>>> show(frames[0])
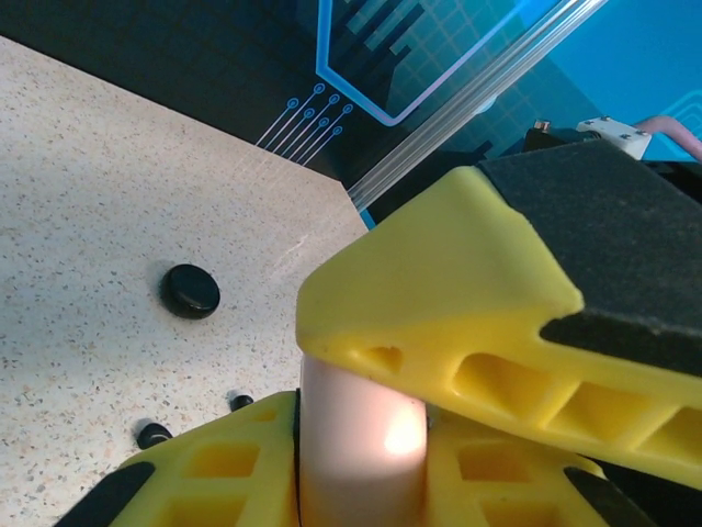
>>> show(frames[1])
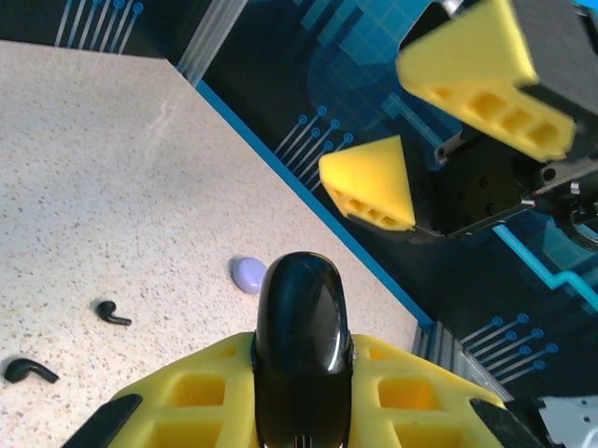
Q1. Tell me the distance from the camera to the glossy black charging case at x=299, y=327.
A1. 72 millimetres

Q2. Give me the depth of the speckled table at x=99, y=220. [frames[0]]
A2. 337 millimetres

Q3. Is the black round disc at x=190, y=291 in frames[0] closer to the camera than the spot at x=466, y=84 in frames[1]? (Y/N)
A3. N

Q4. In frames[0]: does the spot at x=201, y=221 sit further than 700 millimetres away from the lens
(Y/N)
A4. N

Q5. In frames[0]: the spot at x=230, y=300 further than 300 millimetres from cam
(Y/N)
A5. Y

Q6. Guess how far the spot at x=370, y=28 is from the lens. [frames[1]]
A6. 621 millimetres

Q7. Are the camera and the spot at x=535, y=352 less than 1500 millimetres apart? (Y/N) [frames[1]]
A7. Y

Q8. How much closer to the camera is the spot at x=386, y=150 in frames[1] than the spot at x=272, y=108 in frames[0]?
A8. 385 millimetres

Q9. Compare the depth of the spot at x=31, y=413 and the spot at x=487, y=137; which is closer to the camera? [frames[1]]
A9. the spot at x=487, y=137

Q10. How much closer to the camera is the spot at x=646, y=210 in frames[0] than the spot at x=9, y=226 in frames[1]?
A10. 254 millimetres

